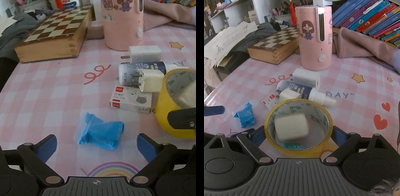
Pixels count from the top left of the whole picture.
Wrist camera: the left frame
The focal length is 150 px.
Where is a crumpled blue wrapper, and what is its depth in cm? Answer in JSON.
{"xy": [101, 132], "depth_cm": 16.1}
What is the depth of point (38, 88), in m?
0.25
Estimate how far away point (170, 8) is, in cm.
34.0
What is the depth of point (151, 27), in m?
0.36
